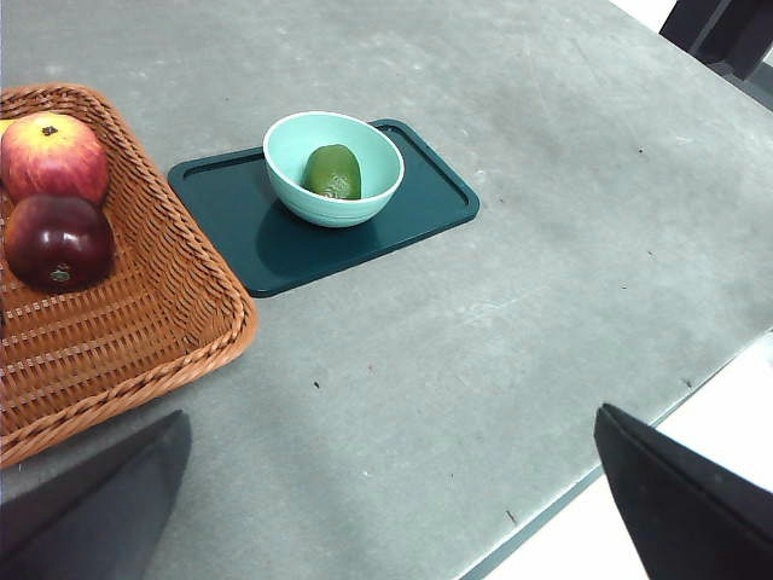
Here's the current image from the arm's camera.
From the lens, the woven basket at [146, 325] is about 38.1 cm away.
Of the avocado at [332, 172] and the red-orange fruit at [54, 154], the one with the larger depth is the avocado.
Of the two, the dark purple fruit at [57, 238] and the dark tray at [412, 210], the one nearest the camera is the dark purple fruit.
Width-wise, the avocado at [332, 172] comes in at 4.7 cm.
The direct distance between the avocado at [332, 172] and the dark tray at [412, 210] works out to 9.8 cm.
